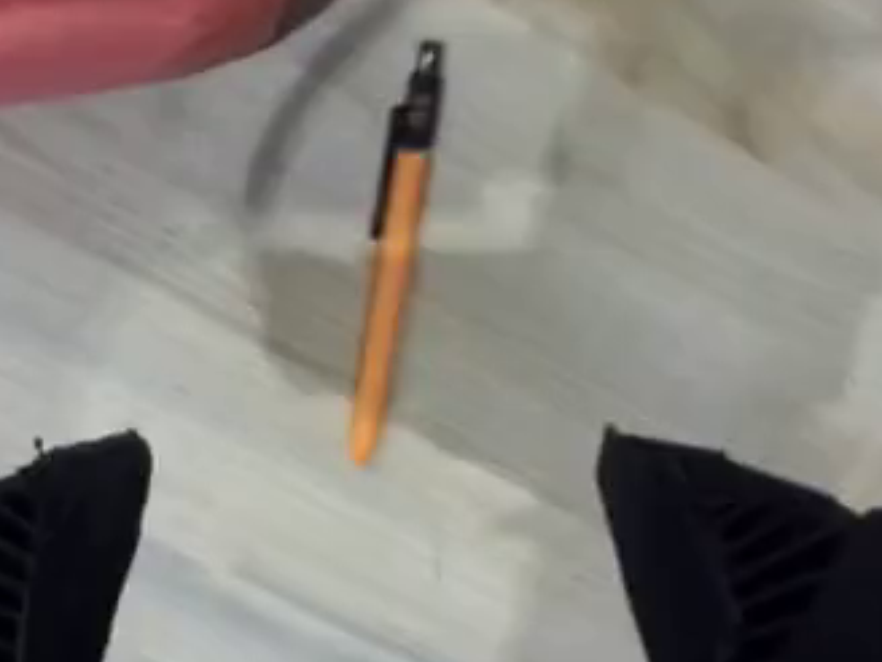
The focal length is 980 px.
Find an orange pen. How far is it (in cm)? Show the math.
Pixel: (391, 262)
Endpoints: (360, 464), (425, 41)
Span in the image = √((425 - 360)² + (464 - 41)²) = 428 px
Real span ≈ 14.4 cm
Distance = focal length · real span / span in the image = 980 · 14.4 / 428 = 33.0 cm
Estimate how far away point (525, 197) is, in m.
0.319
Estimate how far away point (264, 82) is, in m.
0.314
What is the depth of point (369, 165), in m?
0.320
